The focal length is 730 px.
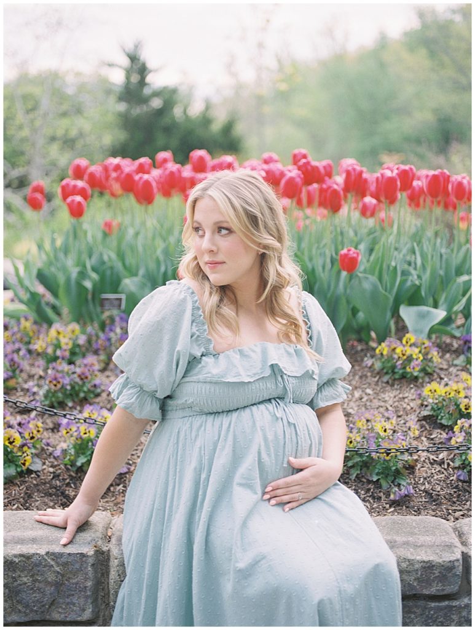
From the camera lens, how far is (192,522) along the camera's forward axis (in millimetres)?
1847

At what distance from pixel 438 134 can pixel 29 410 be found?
1743 cm

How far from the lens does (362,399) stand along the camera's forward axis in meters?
3.01

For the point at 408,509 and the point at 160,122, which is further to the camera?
the point at 160,122

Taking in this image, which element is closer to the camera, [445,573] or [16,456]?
[445,573]

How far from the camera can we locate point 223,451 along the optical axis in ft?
6.08

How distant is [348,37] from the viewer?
22.3 m

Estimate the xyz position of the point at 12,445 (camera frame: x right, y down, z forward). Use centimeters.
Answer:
(-79, 45, 254)

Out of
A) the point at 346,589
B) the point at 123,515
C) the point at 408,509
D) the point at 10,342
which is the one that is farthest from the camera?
the point at 10,342

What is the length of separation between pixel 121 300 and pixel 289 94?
21152 millimetres

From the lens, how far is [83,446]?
2.61 metres

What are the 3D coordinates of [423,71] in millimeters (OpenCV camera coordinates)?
(4922, -6441, 19219)

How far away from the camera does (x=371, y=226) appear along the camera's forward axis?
4109 millimetres

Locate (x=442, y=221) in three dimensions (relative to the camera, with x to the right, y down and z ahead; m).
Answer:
(1.18, -0.54, 4.19)

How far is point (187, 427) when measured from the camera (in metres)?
1.91

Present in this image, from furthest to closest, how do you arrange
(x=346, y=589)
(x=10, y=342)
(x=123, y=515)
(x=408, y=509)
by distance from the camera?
1. (x=10, y=342)
2. (x=408, y=509)
3. (x=123, y=515)
4. (x=346, y=589)

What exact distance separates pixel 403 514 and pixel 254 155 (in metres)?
16.9

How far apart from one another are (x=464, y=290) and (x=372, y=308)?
25.2 inches

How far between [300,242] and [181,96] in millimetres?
11378

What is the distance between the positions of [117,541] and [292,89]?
833 inches

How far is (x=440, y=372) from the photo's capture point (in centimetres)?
316

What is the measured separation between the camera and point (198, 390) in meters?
1.88

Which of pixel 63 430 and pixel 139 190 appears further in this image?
pixel 139 190
